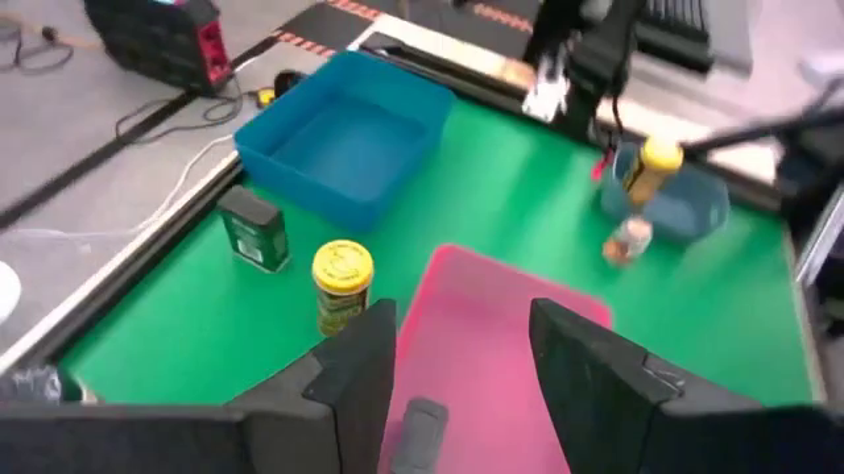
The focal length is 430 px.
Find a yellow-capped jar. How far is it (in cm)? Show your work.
Pixel: (344, 267)
Edge pixels: (318, 287), (368, 287)
Size in the image = 368 - 318 = 50 px
Physical size ≈ 4.1 cm
Depth = focal length * physical size / size in the image = 430 * 4.1 / 50 = 35.3 cm
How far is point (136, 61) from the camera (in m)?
1.848
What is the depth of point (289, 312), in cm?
43.8
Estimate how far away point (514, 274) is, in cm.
43.3
